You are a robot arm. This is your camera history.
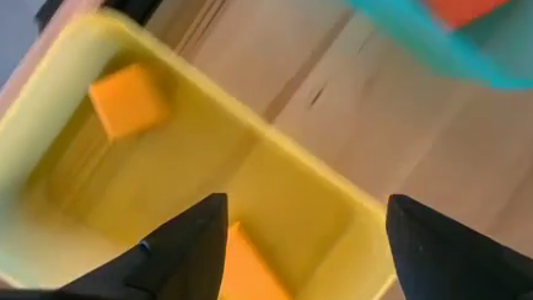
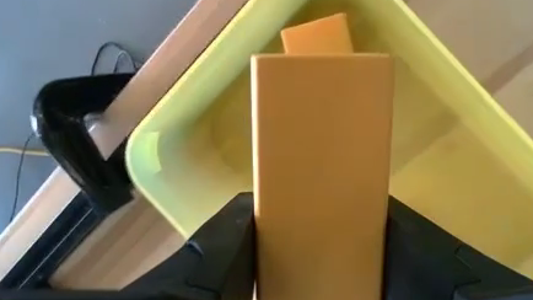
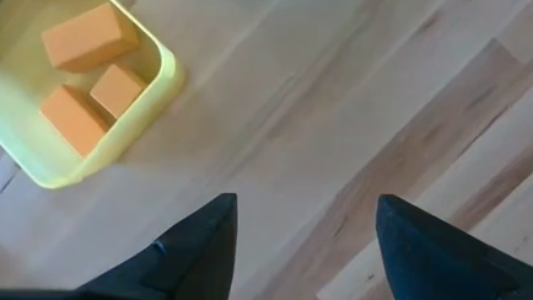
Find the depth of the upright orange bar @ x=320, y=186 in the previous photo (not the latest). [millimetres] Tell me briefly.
Looks like 86 millimeters.
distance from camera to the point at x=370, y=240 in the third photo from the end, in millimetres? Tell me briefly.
It's about 228 millimeters away.
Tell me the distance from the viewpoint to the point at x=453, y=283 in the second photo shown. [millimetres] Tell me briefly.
Approximately 62 millimeters.
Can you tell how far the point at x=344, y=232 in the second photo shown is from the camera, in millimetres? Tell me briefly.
87 millimeters, roughly.
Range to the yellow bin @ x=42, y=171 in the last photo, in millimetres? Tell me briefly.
Approximately 279 millimeters.
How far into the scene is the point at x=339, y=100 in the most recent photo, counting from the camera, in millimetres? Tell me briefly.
The point at x=339, y=100 in the most recent photo sits about 299 millimeters away.
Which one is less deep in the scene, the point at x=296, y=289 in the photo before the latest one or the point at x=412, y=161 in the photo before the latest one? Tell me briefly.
That would be the point at x=296, y=289 in the photo before the latest one.
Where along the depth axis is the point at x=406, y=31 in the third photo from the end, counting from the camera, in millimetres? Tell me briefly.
Maybe 214 millimeters.
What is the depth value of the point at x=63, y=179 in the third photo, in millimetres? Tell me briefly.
Its depth is about 280 millimeters.
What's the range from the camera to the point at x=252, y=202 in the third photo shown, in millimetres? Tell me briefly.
Roughly 312 millimeters.
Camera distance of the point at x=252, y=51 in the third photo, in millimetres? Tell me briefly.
It's roughly 309 millimeters from the lens.
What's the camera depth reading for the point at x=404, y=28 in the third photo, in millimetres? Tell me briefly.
290 millimeters.
